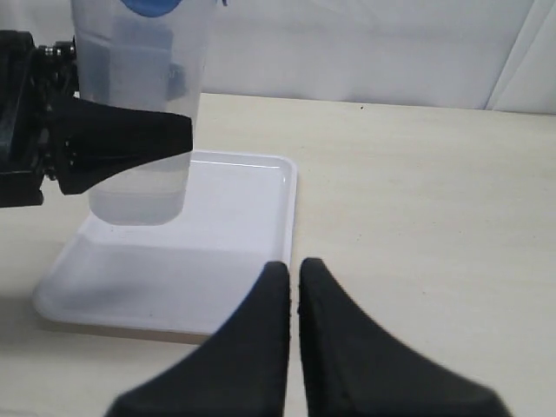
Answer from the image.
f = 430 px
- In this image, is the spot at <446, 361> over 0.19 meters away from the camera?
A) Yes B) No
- A
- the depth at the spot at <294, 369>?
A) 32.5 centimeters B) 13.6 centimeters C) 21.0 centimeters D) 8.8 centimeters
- A
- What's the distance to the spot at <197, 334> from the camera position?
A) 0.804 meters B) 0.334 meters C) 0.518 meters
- B
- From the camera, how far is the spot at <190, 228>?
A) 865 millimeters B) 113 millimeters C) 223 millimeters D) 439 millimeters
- D
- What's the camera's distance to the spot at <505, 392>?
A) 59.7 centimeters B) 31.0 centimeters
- B
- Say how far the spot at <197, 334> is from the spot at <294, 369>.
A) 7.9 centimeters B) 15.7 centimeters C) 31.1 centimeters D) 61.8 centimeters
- A
